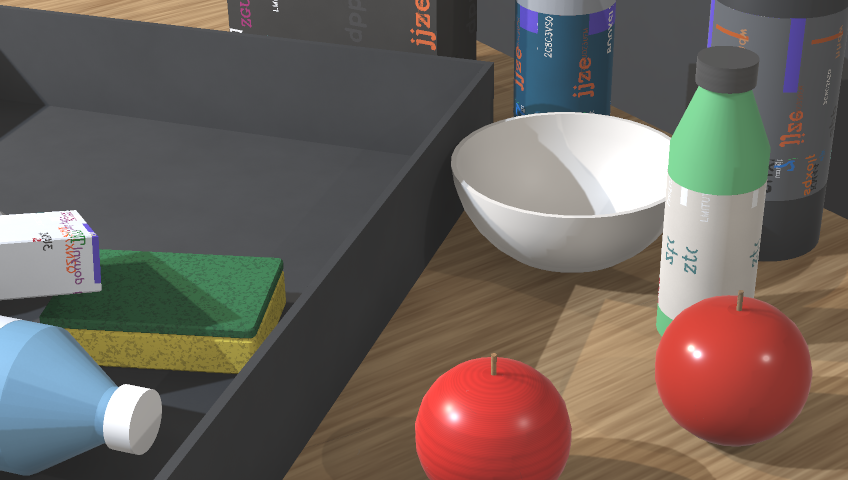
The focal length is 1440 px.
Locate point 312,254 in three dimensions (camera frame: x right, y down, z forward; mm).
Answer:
(-66, 9, 854)

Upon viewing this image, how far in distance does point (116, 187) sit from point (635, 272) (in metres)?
0.340

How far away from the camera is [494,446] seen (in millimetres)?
615

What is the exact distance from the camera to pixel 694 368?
66.1 cm

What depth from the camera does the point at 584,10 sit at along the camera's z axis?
3.037 ft

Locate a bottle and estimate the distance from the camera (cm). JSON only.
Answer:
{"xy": [714, 187], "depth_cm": 71.5}

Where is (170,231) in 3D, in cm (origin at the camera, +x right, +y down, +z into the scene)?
(-15.5, -0.5, 88.1)

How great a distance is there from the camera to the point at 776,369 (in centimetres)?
65.4

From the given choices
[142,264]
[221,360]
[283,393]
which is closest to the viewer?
[283,393]

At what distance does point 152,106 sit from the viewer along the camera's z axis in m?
1.019

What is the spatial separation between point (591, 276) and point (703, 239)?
0.114 meters

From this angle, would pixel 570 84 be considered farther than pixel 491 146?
Yes

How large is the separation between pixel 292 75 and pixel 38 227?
28.3 cm

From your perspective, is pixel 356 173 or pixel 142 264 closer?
pixel 142 264

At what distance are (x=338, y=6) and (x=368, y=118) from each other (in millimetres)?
78

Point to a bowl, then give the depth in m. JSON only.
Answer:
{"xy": [565, 183], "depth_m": 0.898}

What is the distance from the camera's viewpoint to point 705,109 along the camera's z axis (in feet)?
2.327

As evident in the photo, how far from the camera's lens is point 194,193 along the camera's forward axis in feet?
3.033

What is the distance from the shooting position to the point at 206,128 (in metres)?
1.011
